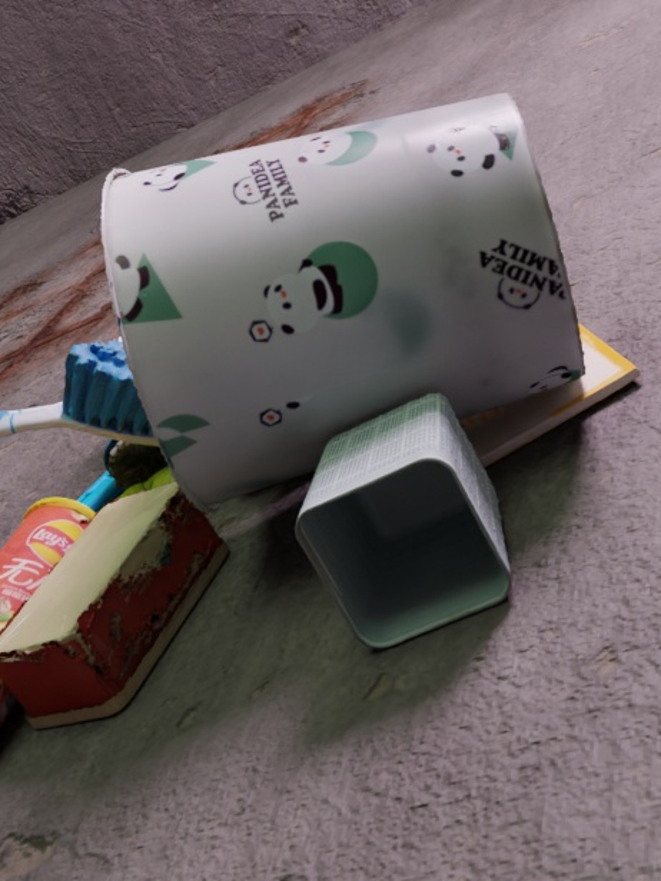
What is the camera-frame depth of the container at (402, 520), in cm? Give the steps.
Opposite edges: (355, 426), (447, 625)
Real span parallel to the image plane ≈ 12.0 cm
Span in the image = √((447 - 355)² + (625 - 426)²) = 219 px
Focal length ≈ 1310 px
Depth = focal length · real span / span in the image = 1310 · 12.0 / 219 = 71.8 cm
